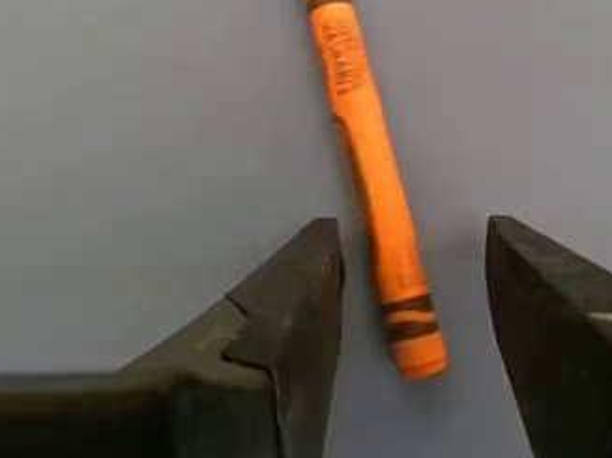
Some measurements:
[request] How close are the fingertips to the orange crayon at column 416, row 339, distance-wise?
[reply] My estimate: 16 millimetres.
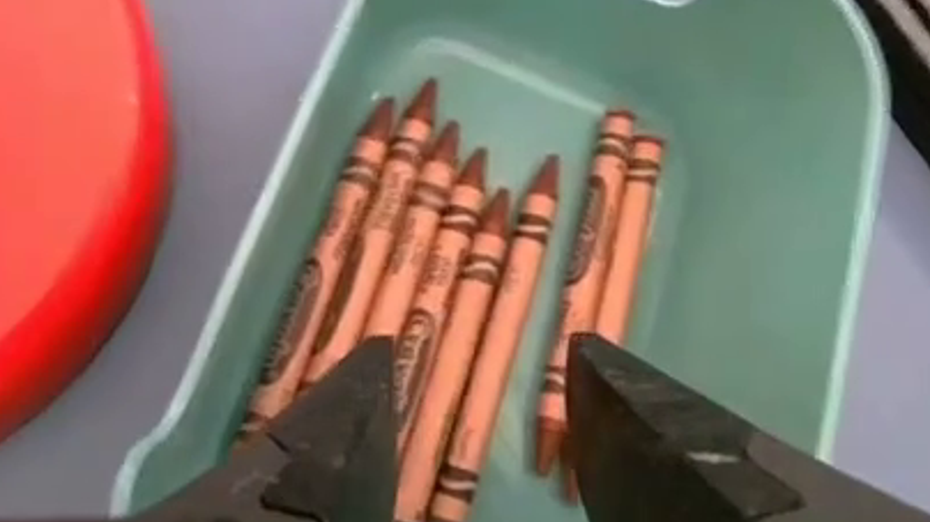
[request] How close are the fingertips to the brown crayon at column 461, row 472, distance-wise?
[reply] My estimate: 57 millimetres.
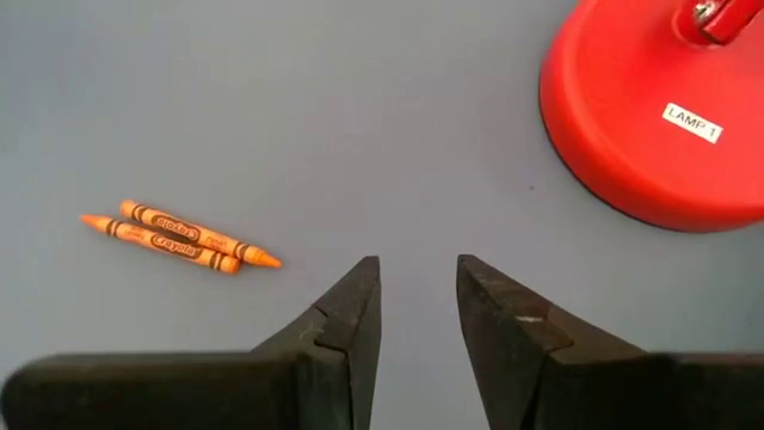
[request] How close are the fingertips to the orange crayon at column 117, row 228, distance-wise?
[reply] My estimate: 174 millimetres.
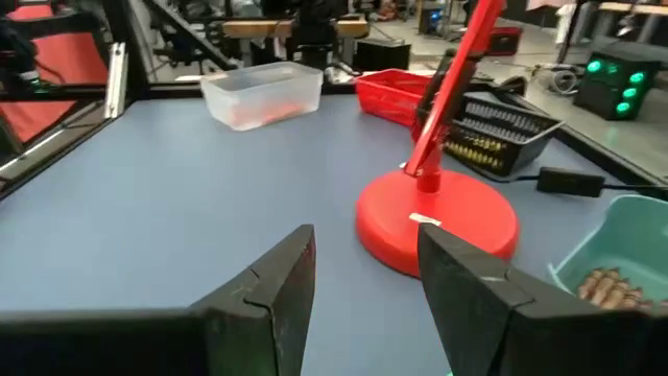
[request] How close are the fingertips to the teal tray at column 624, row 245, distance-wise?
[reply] My estimate: 283 millimetres.
